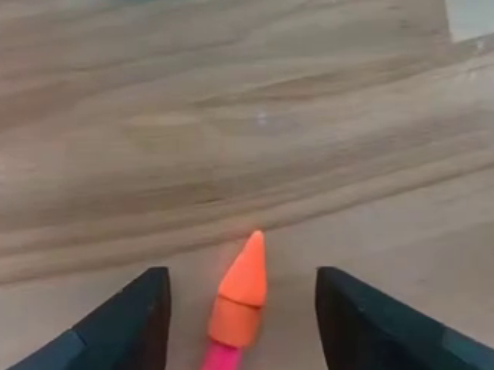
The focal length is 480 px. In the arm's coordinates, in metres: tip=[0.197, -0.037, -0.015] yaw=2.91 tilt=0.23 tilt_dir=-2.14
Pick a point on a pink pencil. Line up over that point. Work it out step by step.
Pink pencil: at (241, 292)
Where the gripper would land: (250, 286)
Gap right in the image ≈ -0.003 m
Gap up in the image ≈ -0.001 m
Image right, in the arm's axes = (cos(yaw), sin(yaw)) = (cos(2.91), sin(2.91)) = (-0.973, 0.230)
Image up, in the arm's axes = (-sin(yaw), cos(yaw)) = (-0.230, -0.973)
Move = gap right × image right + gap up × image up = -0.003 × (-0.973, 0.230) + (-0.001) × (-0.230, -0.973) = (0.003, 0.000) m
New position = tip + move = (0.197, -0.037) + (0.003, 0.000) = (0.200, -0.037) m
Distance to move = √(0.003² + 0.000²) = 0.003 m
Lined up already (within 0.02 m)? 0.003 < 0.02, so yes
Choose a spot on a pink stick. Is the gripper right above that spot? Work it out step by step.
Pink stick: at (221, 361)
Where the gripper would land: (250, 286)
Gap right in the image ≈ -0.007 m
Gap up in the image ≈ -0.017 m
Image right, in the arm's axes = (cos(yaw), sin(yaw)) = (cos(2.91), sin(2.91)) = (-0.973, 0.230)
Image up, in the arm's axes = (-sin(yaw), cos(yaw)) = (-0.230, -0.973)
Move = gap right × image right + gap up × image up = -0.007 × (-0.973, 0.230) + (-0.017) × (-0.230, -0.973) = (0.011, 0.015) m
New position = tip + move = (0.197, -0.037) + (0.011, 0.015) = (0.208, -0.022) m
Distance to move = √(0.011² + 0.015²) = 0.019 m
Lined up (within 0.02 m)? 0.019 < 0.02, so yes
